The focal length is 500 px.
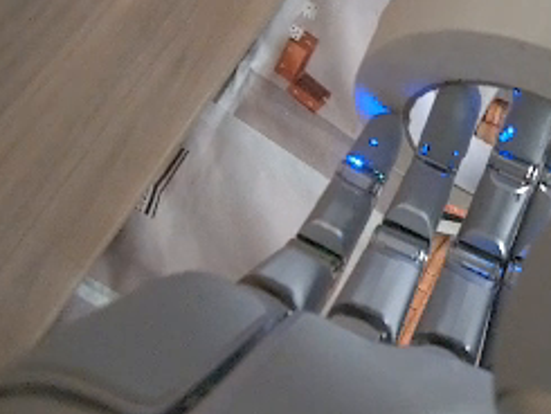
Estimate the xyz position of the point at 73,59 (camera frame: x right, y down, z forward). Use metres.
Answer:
(-0.100, -0.072, 0.331)

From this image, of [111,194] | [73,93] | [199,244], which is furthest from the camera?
[199,244]

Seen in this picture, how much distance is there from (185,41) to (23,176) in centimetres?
13.3

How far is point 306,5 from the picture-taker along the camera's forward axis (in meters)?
0.51

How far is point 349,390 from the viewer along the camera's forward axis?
0.06 m

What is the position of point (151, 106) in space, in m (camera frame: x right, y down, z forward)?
(-0.081, -0.067, 0.428)

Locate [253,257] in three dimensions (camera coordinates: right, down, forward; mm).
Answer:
(-16, 45, 507)

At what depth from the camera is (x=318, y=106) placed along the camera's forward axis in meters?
0.50

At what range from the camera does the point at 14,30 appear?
0.942 ft

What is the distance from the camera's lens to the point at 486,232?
4.90 inches

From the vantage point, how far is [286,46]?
0.51 m

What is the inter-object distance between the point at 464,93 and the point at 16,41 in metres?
0.23

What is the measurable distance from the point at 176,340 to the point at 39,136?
30.0 cm

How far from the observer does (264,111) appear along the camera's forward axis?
0.51 m

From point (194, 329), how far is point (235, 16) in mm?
407

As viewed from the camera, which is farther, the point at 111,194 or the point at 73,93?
the point at 111,194

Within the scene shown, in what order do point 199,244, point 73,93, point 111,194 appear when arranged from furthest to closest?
point 199,244
point 111,194
point 73,93

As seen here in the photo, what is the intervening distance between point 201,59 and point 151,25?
8.1cm

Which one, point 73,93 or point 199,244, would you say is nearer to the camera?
point 73,93

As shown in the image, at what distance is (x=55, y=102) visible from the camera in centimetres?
33.9

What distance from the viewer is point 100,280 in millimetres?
527

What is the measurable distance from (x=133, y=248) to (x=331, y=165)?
0.19 metres
